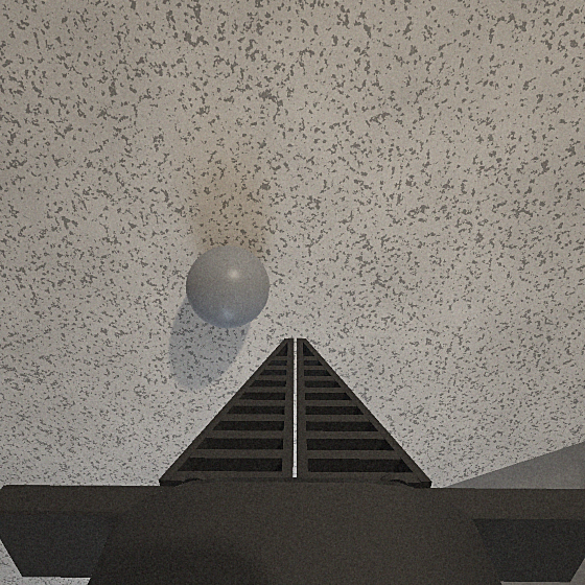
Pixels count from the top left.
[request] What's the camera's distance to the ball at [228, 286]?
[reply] 0.170 m or so.
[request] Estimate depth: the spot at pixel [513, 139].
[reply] The depth is 0.180 m.
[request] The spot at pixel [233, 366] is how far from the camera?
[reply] The spot at pixel [233, 366] sits about 0.240 m away.
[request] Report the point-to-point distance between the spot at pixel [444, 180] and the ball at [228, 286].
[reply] That's roughly 0.122 m.
